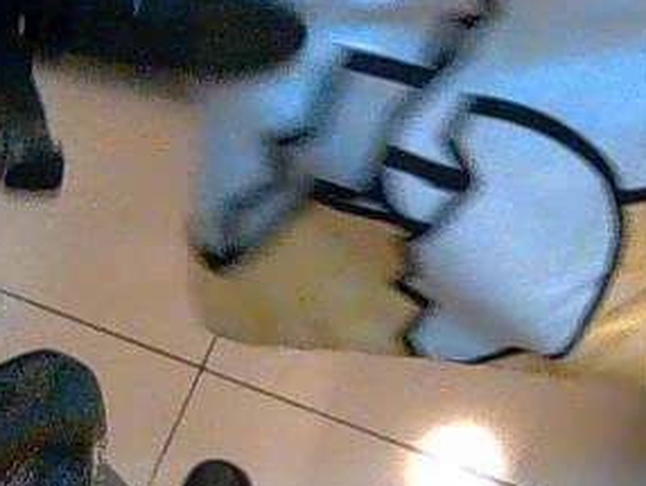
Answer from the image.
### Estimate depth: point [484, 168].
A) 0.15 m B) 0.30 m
B) 0.30 m

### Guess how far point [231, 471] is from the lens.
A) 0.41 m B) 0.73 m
B) 0.73 m

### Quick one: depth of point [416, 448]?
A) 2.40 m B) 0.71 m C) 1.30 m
B) 0.71 m

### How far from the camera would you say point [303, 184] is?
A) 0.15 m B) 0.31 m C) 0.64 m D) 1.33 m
B) 0.31 m

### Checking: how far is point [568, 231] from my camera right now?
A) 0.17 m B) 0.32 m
B) 0.32 m

